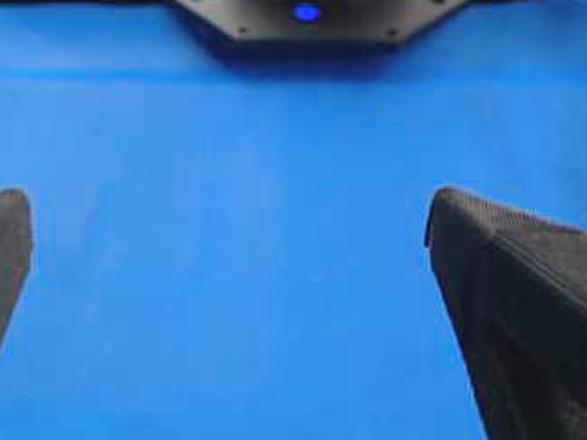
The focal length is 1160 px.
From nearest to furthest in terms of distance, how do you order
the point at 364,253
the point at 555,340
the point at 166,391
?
1. the point at 555,340
2. the point at 166,391
3. the point at 364,253

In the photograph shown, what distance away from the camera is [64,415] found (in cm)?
46.2

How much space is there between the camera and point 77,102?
58.2 cm

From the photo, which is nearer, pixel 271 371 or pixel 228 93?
pixel 271 371

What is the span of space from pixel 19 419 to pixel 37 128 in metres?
0.168

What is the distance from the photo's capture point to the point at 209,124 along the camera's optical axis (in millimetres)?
574

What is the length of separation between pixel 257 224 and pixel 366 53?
13.0 cm

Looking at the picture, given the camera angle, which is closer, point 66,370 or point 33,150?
point 66,370

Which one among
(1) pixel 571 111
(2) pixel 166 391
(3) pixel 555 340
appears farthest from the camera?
(1) pixel 571 111

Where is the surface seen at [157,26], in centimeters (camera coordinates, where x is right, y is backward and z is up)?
(-7.4, -62.0, 10.5)

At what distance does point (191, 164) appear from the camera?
55.5cm

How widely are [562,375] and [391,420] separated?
1.158ft

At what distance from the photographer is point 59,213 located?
0.532m

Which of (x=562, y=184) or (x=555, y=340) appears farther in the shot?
(x=562, y=184)

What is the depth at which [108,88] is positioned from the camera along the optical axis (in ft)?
1.932

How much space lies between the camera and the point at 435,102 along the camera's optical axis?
1.929 ft

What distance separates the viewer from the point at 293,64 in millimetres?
603

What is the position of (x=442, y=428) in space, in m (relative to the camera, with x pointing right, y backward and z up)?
(0.058, -0.464, -0.082)

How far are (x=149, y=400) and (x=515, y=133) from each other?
0.229 m

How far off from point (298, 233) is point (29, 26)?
0.670 ft

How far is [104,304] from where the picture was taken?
1.636 feet

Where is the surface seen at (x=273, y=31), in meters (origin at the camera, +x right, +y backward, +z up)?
(-0.010, -0.593, 0.097)

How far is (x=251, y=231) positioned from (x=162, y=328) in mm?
66
